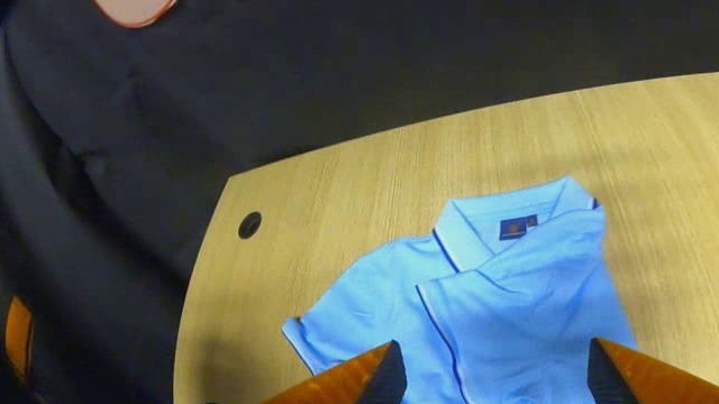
Quick sanity check: the black cloth wall at (x=484, y=9) more than 71 centimetres out from the camera? (Y/N)
=> N
Quick sanity check: point (x=537, y=291) more than 50 centimetres out from the camera? (Y/N)
=> N
Quick sanity check: the light blue polo shirt at (x=495, y=312) more than 70 centimetres out from the camera? (Y/N)
=> N
Quick sanity check: point (x=220, y=26) more than 20 centimetres out from the camera? (Y/N)
=> Y
